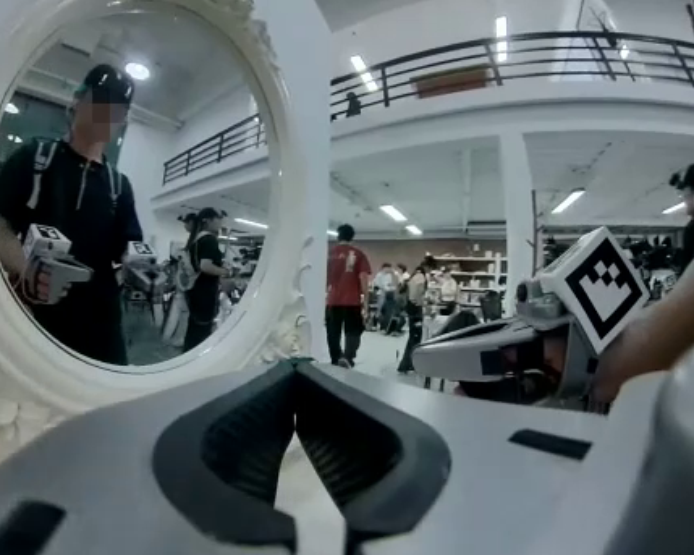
### Figure out whether the surface at column 295, row 317 or the surface at column 343, row 389 is nearer the camera.
Options: the surface at column 343, row 389 | the surface at column 295, row 317
the surface at column 343, row 389

### Please determine how far apart the surface at column 437, row 347 and the surface at column 411, row 67 are.
Options: 530cm | 363cm | 774cm
363cm

### Guess how far the surface at column 411, row 67 is from the lens.
Options: 66cm | 34cm | 249cm | 128cm
249cm

### Is the surface at column 324, row 374 at a shallower depth than the surface at column 437, row 347?
Options: Yes | No
Yes

### Is distance camera to the surface at column 285, row 238 smaller than 20cm?
Options: Yes | No
No

### Is the surface at column 439, row 141 at less than 100cm from the camera?
Options: Yes | No
No

### How far is the surface at column 439, row 141 from the surface at column 343, row 389?
Options: 141cm | 272cm
272cm

### If you measured straight from the surface at column 285, row 238 to the surface at column 324, row 374 with a ruler, what would you get?
Options: 18cm | 40cm
40cm

